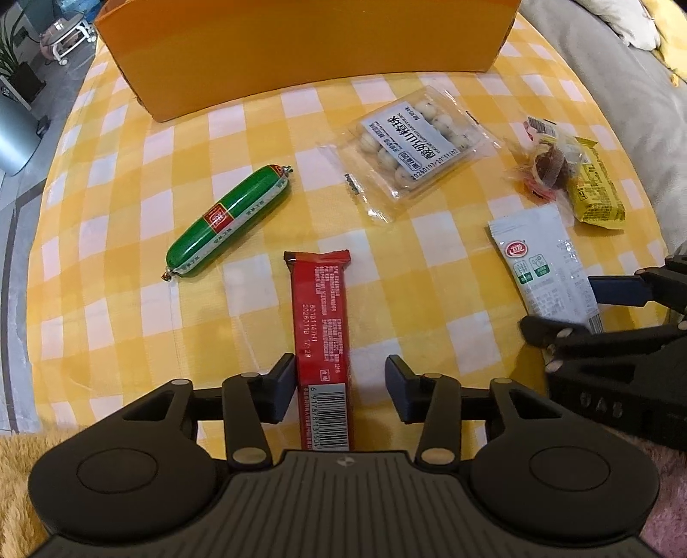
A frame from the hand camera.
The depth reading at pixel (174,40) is 0.14 meters.
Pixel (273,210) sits 0.19 meters from the camera.
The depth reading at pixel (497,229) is 0.18 meters.
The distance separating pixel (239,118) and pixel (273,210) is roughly 0.09 meters.
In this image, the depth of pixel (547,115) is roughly 0.21 meters.
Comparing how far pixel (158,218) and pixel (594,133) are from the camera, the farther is pixel (594,133).
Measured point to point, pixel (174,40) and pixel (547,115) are 0.30 meters apart.
